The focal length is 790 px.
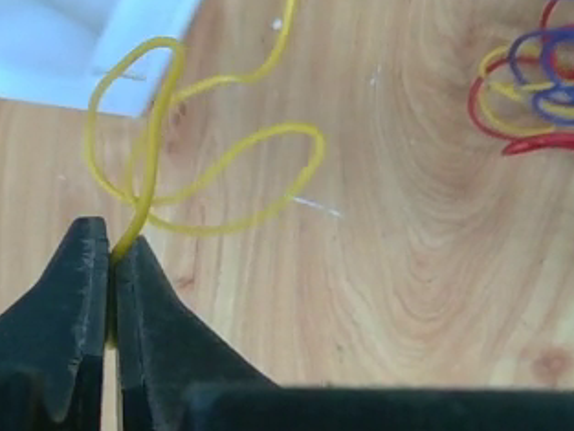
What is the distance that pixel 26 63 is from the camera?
0.249 metres

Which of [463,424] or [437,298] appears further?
[437,298]

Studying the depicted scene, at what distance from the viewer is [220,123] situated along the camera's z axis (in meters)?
0.312

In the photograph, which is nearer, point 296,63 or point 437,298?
point 296,63

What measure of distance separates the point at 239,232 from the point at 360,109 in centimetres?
7.1

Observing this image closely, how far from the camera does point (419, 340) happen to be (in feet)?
1.088

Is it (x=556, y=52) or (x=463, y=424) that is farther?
(x=556, y=52)

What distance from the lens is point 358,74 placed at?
11.66 inches

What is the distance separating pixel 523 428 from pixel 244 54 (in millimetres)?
273

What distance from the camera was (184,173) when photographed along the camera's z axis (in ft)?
1.059

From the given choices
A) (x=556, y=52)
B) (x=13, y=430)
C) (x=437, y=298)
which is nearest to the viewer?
(x=13, y=430)

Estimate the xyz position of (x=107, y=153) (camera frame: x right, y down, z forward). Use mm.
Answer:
(-75, -26, 326)

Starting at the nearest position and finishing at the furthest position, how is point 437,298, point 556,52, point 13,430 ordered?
point 13,430, point 556,52, point 437,298

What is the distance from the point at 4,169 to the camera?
33.8cm

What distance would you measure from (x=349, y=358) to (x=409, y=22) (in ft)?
0.451

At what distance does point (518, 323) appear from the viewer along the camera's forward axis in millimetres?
322

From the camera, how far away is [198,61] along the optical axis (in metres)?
0.304

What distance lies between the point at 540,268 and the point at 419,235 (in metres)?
0.043

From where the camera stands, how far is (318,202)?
0.317 metres

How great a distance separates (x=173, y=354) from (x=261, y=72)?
0.226 m

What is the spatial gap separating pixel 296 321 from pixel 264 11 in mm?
128

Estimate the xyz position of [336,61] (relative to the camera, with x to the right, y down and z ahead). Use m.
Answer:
(0.017, -0.056, 0.296)

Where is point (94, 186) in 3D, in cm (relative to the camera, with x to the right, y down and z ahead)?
(-8.3, -1.2, 33.3)
